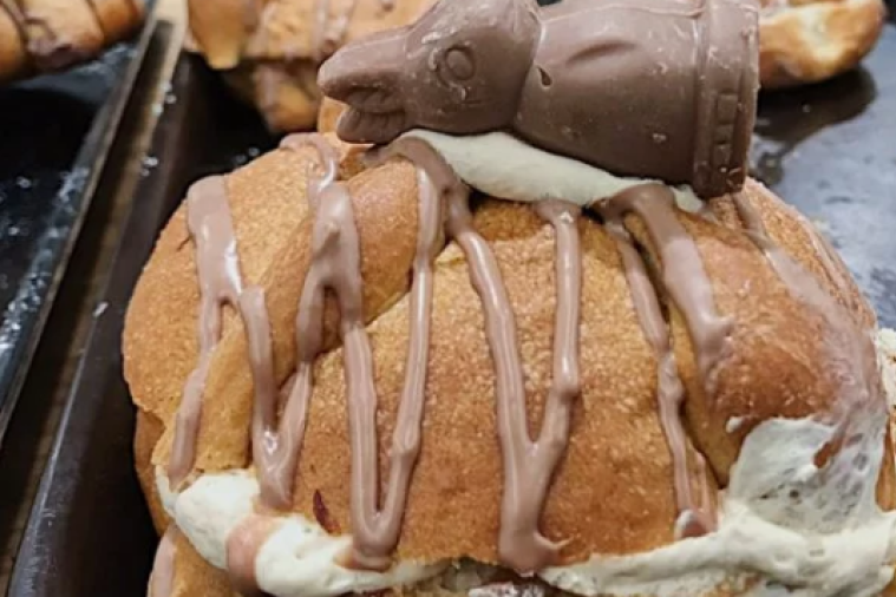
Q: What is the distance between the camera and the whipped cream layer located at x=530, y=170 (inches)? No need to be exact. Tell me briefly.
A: Somewhere near 13 in.
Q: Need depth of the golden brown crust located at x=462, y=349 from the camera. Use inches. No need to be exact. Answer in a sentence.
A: The golden brown crust located at x=462, y=349 sits about 13 in away.
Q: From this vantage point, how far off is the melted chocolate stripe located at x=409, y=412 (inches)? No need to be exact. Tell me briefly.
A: Depth: 13 in.
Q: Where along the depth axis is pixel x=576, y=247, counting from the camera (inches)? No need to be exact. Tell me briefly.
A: Depth: 13 in.
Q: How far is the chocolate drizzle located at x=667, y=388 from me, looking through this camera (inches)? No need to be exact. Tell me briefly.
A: Somewhere near 13 in.
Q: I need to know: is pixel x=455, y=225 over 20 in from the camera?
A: no
